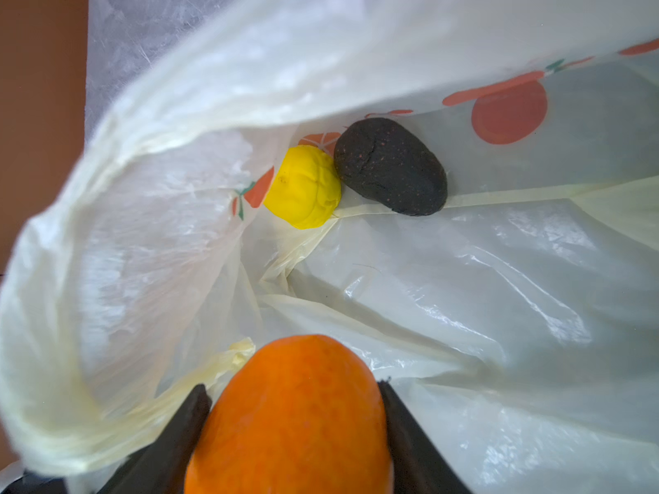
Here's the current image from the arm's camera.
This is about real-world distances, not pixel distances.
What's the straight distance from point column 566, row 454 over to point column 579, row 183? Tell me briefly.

Roughly 16.9 centimetres in a straight line.

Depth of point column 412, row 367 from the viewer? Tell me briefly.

Estimated at 24.7 centimetres.

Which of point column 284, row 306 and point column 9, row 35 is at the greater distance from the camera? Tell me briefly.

Farther: point column 9, row 35

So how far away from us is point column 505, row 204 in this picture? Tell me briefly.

21.6 centimetres, roughly.

